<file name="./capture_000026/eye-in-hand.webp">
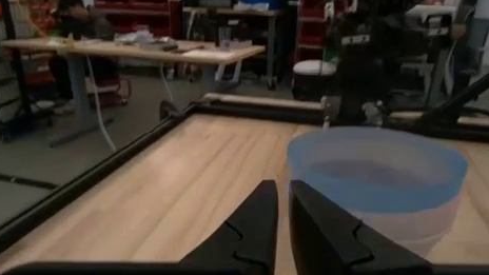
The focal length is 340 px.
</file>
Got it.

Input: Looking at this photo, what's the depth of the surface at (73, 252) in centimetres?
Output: about 35 centimetres
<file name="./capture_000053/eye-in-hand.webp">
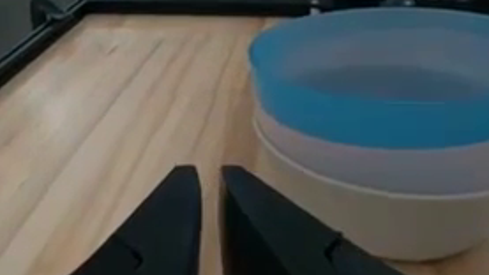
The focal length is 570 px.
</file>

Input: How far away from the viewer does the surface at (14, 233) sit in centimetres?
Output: about 36 centimetres
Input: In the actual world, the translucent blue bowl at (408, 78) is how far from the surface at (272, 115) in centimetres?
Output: about 14 centimetres
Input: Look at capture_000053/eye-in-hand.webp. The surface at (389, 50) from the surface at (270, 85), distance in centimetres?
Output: about 14 centimetres
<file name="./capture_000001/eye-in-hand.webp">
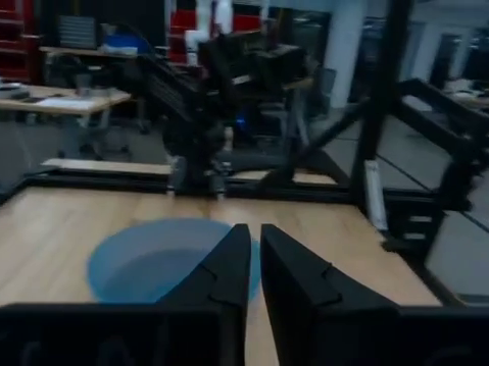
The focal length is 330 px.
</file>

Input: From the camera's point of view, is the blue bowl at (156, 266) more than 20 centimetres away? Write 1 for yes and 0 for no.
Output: 1
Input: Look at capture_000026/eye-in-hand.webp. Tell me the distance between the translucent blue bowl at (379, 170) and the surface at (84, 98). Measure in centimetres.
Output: about 284 centimetres
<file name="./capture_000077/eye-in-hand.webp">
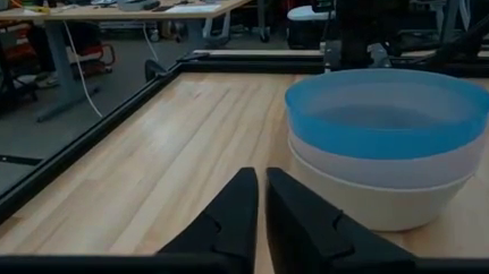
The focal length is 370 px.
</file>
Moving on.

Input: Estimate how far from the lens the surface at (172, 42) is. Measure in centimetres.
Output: about 420 centimetres
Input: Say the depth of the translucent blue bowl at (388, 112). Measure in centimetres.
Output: about 40 centimetres
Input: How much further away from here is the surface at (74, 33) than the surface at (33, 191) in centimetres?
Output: about 268 centimetres
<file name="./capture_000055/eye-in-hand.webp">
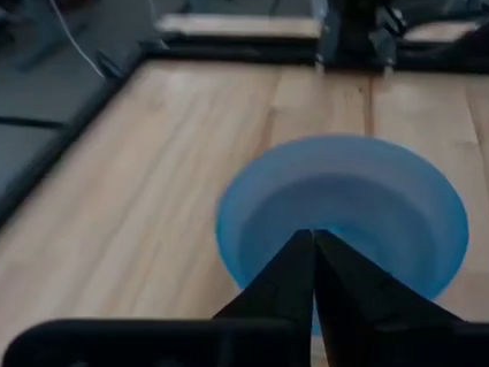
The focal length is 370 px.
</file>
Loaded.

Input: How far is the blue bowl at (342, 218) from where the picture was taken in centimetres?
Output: about 33 centimetres
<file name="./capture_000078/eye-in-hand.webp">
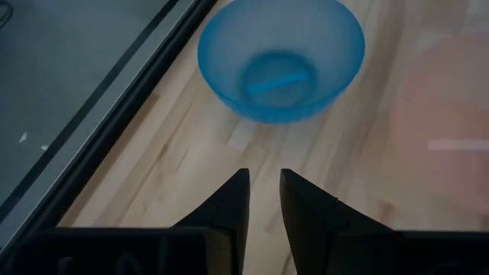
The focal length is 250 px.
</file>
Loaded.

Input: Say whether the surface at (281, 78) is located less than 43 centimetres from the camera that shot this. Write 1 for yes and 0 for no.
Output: 1
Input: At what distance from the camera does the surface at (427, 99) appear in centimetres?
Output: about 28 centimetres
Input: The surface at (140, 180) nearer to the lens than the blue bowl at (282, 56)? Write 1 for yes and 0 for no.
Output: 1
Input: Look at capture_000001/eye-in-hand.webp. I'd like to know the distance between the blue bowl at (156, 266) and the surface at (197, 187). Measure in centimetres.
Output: about 35 centimetres
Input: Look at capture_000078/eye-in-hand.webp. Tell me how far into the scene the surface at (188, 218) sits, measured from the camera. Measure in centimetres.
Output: about 6 centimetres
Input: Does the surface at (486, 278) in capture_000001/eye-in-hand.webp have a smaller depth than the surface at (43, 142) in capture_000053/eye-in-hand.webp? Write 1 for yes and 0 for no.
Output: 0
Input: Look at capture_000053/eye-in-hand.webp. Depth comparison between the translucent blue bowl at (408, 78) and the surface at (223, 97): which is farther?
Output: the surface at (223, 97)
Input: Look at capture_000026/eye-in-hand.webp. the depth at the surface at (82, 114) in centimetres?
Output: about 283 centimetres
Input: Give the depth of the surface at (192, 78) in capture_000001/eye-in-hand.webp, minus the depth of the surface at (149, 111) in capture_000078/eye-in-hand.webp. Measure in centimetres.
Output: 35 centimetres
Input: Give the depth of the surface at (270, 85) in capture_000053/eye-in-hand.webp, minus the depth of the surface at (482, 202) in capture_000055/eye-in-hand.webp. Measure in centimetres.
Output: -7 centimetres
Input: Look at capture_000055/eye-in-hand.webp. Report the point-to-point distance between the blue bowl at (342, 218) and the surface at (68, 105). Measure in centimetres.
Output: about 215 centimetres
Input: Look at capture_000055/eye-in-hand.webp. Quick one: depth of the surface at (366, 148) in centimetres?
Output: about 30 centimetres
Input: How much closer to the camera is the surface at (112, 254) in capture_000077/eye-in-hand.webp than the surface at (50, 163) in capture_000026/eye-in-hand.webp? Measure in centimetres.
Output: 202 centimetres
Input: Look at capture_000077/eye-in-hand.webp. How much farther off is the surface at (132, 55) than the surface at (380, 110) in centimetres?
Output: about 359 centimetres
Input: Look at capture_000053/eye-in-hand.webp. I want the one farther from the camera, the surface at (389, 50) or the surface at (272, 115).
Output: the surface at (389, 50)
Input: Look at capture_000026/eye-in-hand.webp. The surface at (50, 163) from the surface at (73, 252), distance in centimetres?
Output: about 228 centimetres
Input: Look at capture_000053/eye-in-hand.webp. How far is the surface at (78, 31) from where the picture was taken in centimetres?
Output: about 70 centimetres
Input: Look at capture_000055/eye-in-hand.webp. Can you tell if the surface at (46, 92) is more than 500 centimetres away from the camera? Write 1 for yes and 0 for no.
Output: 0
